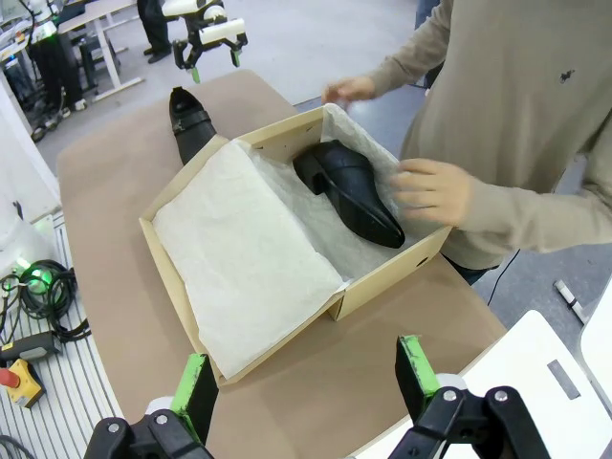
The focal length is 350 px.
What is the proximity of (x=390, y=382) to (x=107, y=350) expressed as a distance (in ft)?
1.521

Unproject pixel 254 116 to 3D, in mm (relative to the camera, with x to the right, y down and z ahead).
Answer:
(-108, -291, 777)

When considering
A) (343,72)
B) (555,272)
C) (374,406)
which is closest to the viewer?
(374,406)

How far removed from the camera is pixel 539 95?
33.9 cm

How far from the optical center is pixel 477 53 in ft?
1.276

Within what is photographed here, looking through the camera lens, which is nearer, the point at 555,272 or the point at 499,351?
the point at 499,351

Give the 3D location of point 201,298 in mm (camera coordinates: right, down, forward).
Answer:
(-156, 91, 526)

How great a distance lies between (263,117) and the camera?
77.1cm

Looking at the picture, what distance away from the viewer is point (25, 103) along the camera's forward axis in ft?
7.000

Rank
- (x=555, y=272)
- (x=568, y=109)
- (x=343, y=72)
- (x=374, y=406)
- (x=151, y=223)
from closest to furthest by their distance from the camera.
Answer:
(x=568, y=109) < (x=374, y=406) < (x=151, y=223) < (x=555, y=272) < (x=343, y=72)

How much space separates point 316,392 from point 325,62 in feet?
7.502

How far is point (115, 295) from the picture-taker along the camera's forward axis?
0.570m

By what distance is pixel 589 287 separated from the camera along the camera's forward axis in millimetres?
1126

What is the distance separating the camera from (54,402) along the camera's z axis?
20.98 inches

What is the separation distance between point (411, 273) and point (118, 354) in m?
0.510

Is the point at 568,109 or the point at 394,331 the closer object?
the point at 568,109

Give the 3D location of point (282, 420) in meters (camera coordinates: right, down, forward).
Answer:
(-0.025, 0.249, 0.439)

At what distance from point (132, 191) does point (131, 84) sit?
2.033 m

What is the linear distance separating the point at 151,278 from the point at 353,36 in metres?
2.599

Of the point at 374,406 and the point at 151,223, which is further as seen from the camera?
the point at 151,223

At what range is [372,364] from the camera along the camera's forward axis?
47.8 cm

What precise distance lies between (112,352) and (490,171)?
670 millimetres

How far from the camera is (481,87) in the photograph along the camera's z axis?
0.409 meters
